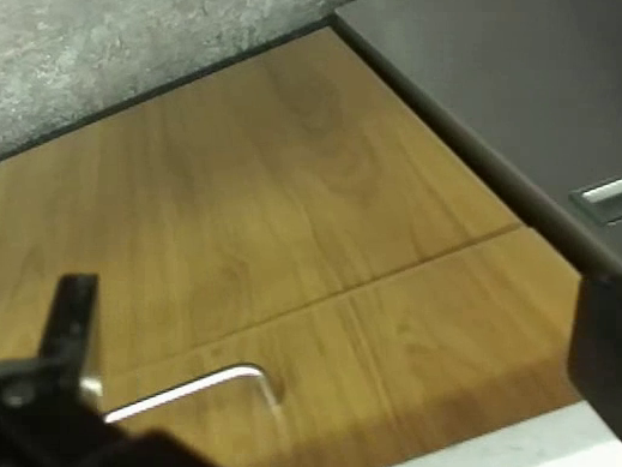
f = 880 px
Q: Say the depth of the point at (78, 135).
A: 104.2 cm
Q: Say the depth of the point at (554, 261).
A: 51.7 cm
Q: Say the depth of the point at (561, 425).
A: 39.0 cm
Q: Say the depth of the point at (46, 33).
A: 110.6 cm
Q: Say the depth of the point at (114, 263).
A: 69.6 cm
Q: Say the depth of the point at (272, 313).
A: 56.3 cm
